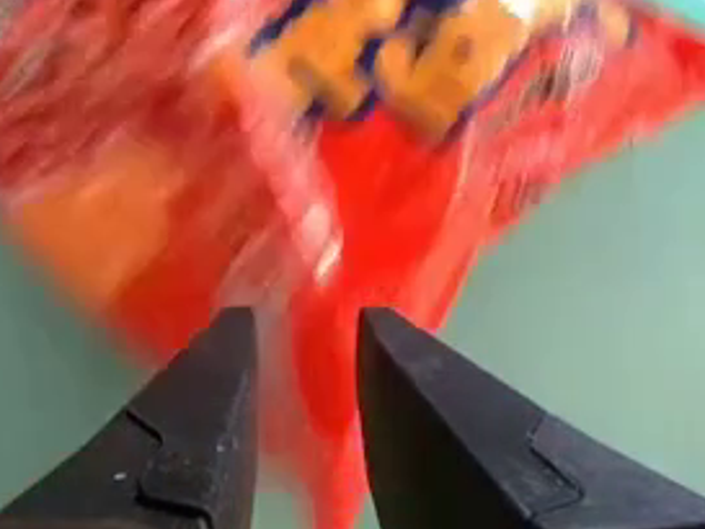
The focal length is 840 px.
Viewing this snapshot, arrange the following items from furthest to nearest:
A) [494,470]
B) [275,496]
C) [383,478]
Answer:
[275,496] > [383,478] > [494,470]

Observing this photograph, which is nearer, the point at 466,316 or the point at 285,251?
the point at 285,251

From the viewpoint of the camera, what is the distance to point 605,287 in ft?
0.752

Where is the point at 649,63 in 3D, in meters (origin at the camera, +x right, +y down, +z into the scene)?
(0.057, -0.039, 0.168)

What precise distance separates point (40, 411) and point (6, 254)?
1.32 inches

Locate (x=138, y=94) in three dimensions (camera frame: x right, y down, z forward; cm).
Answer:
(-3.9, -3.1, 15.0)

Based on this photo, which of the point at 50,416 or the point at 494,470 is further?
the point at 50,416

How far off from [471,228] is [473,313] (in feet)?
0.192

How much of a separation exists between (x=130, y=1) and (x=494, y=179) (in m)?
0.077

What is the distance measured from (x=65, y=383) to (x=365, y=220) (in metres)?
0.072

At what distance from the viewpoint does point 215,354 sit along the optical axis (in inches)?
3.48

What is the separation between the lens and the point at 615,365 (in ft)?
0.740

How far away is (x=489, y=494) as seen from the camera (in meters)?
0.070

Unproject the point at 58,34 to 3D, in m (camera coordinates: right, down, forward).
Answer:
(-0.056, -0.044, 0.153)

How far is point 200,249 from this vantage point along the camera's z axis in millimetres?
148

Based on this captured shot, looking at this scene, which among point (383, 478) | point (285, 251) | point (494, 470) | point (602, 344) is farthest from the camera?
point (602, 344)

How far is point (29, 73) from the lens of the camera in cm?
15.0

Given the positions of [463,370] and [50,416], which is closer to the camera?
[463,370]

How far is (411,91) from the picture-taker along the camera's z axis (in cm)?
15.7

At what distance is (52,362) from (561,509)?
0.131 metres

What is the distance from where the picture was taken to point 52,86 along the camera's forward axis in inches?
5.90

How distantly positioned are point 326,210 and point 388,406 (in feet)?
0.204

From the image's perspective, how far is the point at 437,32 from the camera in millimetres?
161
